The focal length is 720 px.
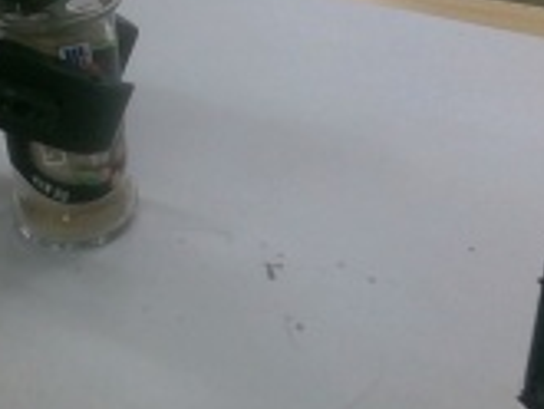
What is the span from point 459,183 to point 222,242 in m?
0.090

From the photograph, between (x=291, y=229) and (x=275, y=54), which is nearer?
(x=291, y=229)

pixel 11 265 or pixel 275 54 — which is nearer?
pixel 11 265

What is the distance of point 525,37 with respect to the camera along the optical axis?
372 mm

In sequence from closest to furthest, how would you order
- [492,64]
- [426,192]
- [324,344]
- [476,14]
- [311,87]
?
[324,344] → [426,192] → [311,87] → [492,64] → [476,14]

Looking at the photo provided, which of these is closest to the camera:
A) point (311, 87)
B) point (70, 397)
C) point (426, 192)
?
point (70, 397)

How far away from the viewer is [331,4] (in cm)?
40.2

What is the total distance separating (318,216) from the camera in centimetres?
24.5

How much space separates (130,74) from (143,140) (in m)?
0.060

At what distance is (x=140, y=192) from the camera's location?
0.822 feet

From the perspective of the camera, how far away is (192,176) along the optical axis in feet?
0.858

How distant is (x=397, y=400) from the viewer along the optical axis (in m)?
0.183

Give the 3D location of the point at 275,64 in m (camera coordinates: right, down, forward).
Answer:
(0.000, -0.065, 0.340)

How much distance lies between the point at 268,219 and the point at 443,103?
0.367 feet

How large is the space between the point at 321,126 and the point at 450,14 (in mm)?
204

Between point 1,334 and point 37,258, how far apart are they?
0.034 meters

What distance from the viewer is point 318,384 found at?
0.610 ft

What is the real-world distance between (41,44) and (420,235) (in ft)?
0.432

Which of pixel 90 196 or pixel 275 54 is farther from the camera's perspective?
pixel 275 54

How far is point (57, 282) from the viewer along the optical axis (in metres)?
0.210

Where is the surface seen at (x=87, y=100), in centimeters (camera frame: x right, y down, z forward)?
(-4.9, -2.8, 18.6)

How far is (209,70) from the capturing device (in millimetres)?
334

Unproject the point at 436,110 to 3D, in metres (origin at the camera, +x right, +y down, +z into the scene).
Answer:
(0.065, -0.038, 0.309)
